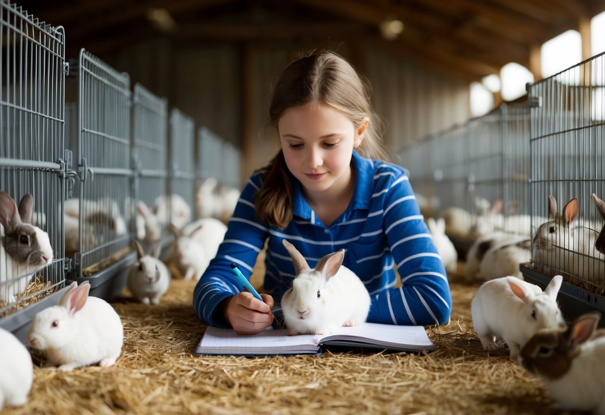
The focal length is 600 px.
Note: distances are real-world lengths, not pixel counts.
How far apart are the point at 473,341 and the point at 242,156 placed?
11.3 m

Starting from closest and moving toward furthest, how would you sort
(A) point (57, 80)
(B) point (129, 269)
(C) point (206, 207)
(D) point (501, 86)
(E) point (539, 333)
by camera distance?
(E) point (539, 333) → (A) point (57, 80) → (B) point (129, 269) → (C) point (206, 207) → (D) point (501, 86)

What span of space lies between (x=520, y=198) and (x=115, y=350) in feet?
10.5

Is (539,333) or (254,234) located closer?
(539,333)

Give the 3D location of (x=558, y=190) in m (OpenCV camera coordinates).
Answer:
(1.16, -0.08, 2.74)

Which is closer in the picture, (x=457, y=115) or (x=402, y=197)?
(x=402, y=197)

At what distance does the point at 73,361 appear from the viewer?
173cm

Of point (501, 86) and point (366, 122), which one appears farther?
point (501, 86)

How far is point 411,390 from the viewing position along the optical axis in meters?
1.58

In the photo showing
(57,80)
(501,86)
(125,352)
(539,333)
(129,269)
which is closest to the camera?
(539,333)

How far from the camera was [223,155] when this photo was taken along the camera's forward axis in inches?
411

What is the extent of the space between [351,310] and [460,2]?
26.9 feet

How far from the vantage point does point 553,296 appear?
181 centimetres

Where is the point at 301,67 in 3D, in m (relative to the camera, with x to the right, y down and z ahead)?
(-0.01, -0.54, 2.33)

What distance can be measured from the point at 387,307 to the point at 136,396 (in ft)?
3.35

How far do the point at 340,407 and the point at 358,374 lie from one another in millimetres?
261

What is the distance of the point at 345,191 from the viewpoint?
8.27 ft

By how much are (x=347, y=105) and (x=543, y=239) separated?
1.08 metres

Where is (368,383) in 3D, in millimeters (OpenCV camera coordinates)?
(179, 480, 1638)

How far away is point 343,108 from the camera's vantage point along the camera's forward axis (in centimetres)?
223

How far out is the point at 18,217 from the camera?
2.05 m

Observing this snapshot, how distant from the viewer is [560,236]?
105 inches

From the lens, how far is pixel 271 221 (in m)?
2.43
